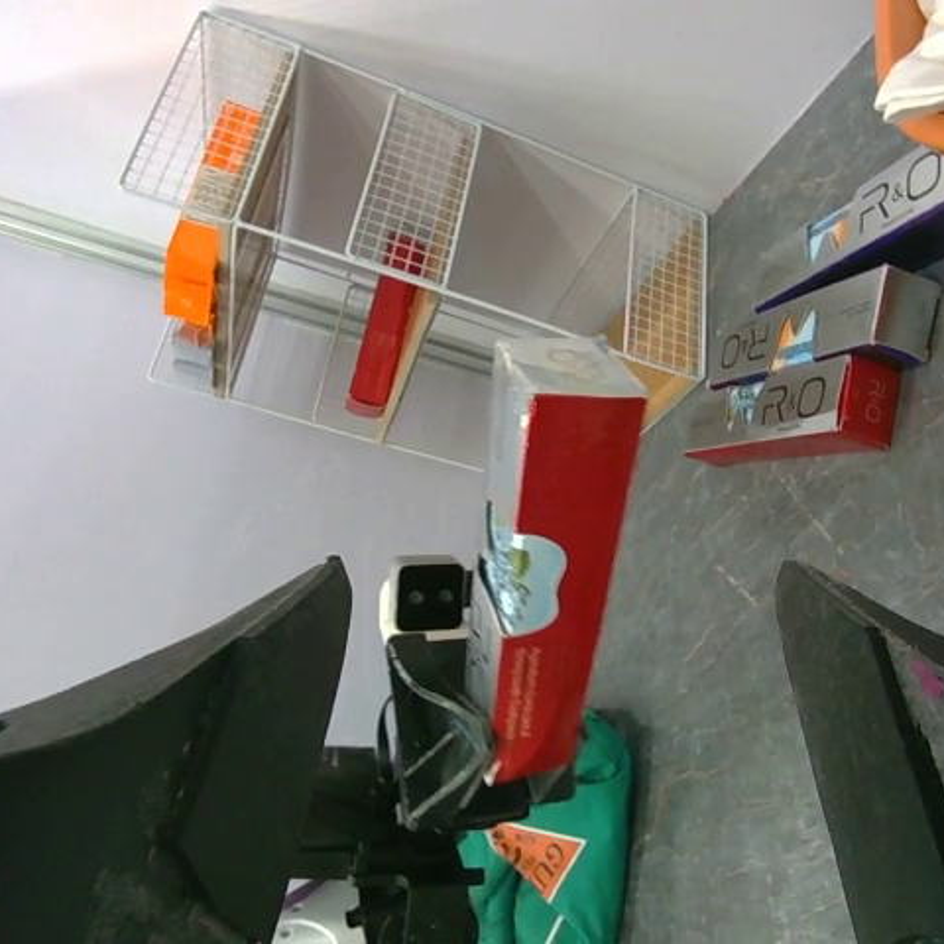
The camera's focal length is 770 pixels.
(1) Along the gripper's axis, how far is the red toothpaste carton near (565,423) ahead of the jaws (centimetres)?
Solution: About 8.5cm
